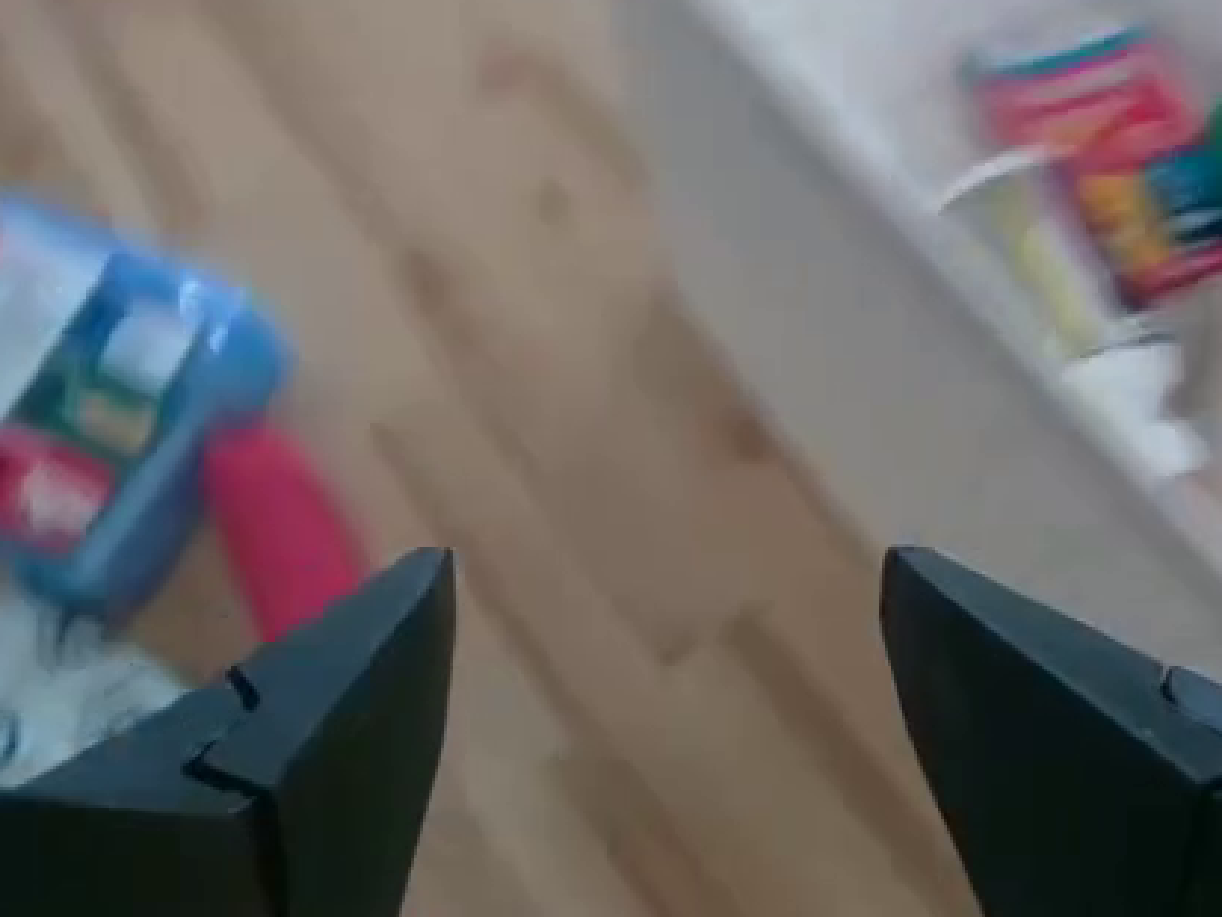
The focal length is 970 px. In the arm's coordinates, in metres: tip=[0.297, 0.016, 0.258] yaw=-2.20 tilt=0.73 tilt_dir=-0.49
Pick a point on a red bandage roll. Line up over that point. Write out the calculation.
Red bandage roll: at (294, 557)
Going straight down, the gripper lands at: (724, 750)
Gap right in the picture ≈ -0.161 m
Gap up in the picture ≈ 0.068 m
Picture right, in the arm's axes = (cos(yaw), sin(yaw)) = (cos(-2.20), sin(-2.20)) = (-0.589, -0.808)
Picture up, in the arm's axes = (-sin(yaw), cos(yaw)) = (0.808, -0.589)
Move = gap right × picture right + gap up × picture up = -0.161 × (-0.589, -0.808) + 0.068 × (0.808, -0.589) = (0.150, 0.090) m
New position = tip + move = (0.297, 0.016) + (0.150, 0.090) = (0.447, 0.106) m
Length of the move = √(0.150² + 0.090²) = 0.175 m
Lined up before moving (within 0.02 m)? 0.175 ≥ 0.02, so no
